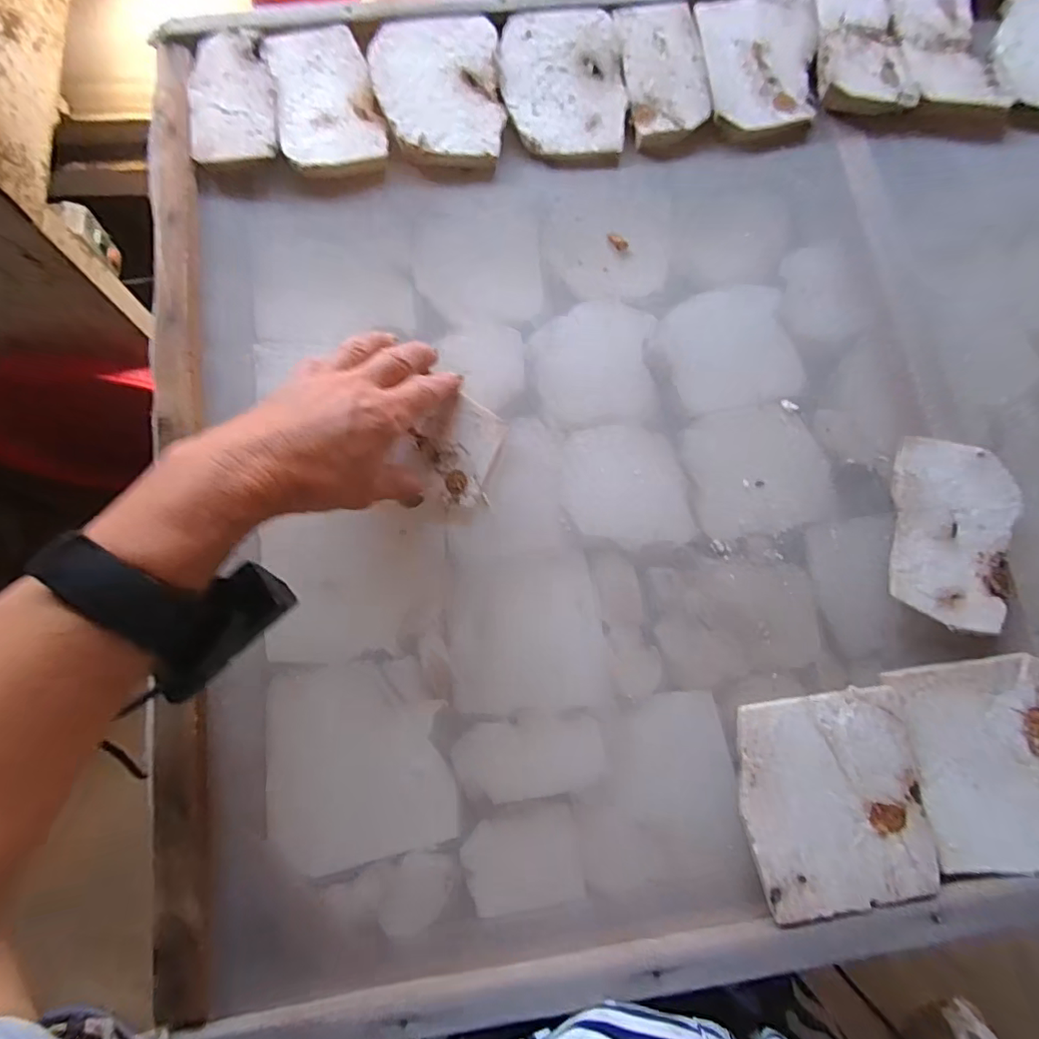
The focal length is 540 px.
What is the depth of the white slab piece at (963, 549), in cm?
33.7
